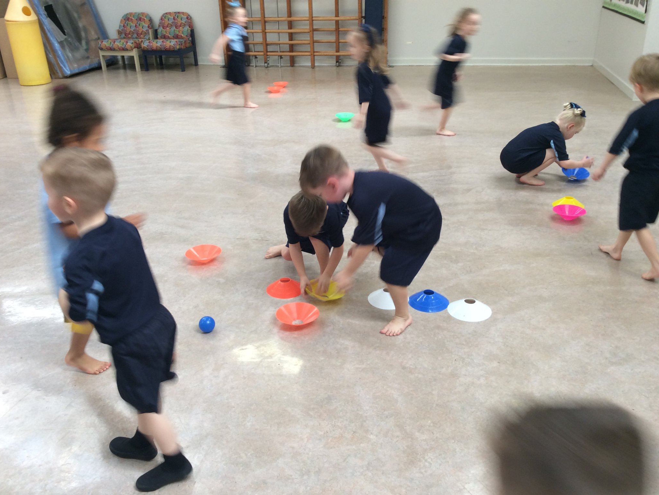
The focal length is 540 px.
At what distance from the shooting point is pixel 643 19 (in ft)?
21.4

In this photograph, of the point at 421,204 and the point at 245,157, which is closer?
the point at 421,204

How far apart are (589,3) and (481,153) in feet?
16.8

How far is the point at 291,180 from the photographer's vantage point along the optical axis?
455 centimetres

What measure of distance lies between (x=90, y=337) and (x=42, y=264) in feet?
3.09

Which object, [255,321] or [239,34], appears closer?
[255,321]

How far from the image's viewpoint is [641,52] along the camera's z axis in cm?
663

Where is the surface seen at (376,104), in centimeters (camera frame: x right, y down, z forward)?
(37, -113, 427)

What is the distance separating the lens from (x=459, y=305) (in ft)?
9.29

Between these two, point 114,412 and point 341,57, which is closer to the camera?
point 114,412

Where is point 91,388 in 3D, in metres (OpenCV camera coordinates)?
(-1.03, 0.61, 2.34)

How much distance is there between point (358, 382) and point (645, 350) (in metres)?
1.33

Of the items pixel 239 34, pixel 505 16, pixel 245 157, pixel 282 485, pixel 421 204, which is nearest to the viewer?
pixel 282 485

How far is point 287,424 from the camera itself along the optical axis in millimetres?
2135

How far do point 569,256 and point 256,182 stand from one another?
2.47 meters

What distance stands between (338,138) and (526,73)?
4354 mm

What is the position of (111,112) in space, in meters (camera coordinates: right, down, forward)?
(-2.71, -1.67, 6.71)

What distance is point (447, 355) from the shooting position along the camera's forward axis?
2.49m

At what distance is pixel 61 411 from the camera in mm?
2220

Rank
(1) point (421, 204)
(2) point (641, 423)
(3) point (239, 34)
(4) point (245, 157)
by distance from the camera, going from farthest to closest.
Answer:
(3) point (239, 34)
(4) point (245, 157)
(1) point (421, 204)
(2) point (641, 423)

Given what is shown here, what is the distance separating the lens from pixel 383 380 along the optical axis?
2.35 m

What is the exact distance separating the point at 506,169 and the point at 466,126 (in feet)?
5.00

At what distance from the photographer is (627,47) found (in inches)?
282
